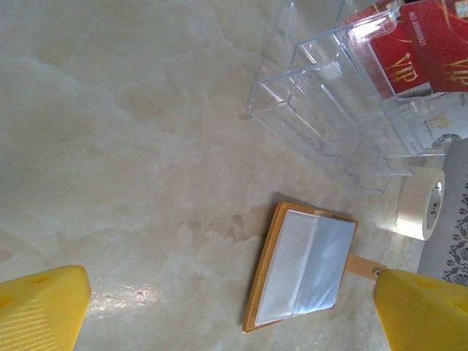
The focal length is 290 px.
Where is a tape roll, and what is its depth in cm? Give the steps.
Location: (421, 195)
Edges: (411, 236), (428, 168)
Apparent size = sqrt((428 - 411)^2 + (236 - 168)^2) = 70 px
Physical size ≈ 11.0 cm
Depth = focal length * physical size / apparent size = 290 * 11.0 / 70 = 45.6 cm
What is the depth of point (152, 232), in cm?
15.6
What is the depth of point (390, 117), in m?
0.235
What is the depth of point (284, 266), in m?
0.233
